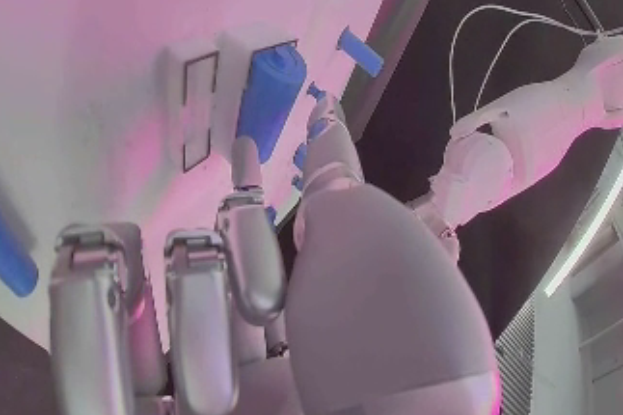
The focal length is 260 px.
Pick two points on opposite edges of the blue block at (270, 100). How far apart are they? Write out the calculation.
True span ≈ 2.5 cm
Opposite edges: (245, 89), (289, 108)
Span in pixels = sqrt((289 - 245)^2 + (108 - 89)^2) = 48 px
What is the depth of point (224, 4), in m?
0.10
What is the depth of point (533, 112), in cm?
26.1
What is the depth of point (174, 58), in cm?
9.2
